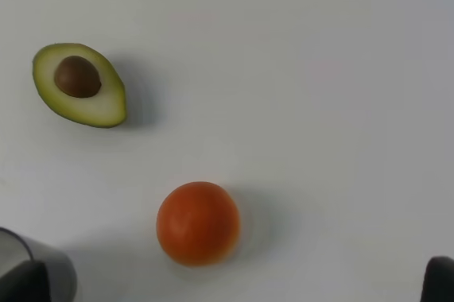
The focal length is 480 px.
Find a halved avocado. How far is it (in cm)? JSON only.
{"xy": [80, 85], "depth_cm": 41.0}
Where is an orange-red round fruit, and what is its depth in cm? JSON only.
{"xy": [199, 222], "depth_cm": 36.0}
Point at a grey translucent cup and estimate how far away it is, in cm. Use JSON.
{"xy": [12, 252], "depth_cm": 33.7}
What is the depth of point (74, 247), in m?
0.416
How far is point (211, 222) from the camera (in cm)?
36.1
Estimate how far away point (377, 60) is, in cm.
45.8
